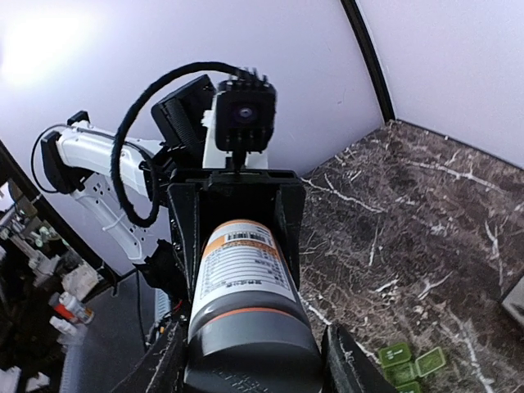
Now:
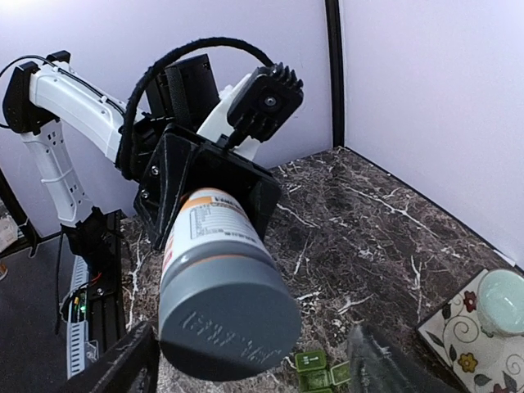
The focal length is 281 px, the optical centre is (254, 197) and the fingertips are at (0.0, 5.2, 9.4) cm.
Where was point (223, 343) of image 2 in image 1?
[247, 390]
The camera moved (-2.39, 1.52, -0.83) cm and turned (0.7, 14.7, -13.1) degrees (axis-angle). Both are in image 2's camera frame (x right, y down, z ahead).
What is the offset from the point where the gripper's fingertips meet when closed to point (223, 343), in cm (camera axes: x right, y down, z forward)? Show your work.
In image 1: (247, 390)
Lens distortion: significant, but it mostly cancels in the depth
With the camera's turn undone = (247, 390) rotated by (-0.7, -14.7, 13.1) degrees = (125, 392)
Parallax in x = 125 - 223 = -98 px
Pixels from centre = 125 - 254 = -129 px
Depth = (focal length × move right - pixels from centre × move ahead) / parallax = (281 × (-2.39) - (-129) × (-0.83)) / (-98) = (-671.59 - 107.07) / (-98) = -778.66 / (-98) = 7.9 cm
Right of the camera ≈ -1.0 cm
Down from the camera ≈ 4.6 cm
From the fingertips = (right, down, depth) - fingertips = (-1.0, 4.6, 7.9) - (0.0, 5.2, 9.4) = (-1.0, -0.6, -1.5) cm
Between the fingers? maybe
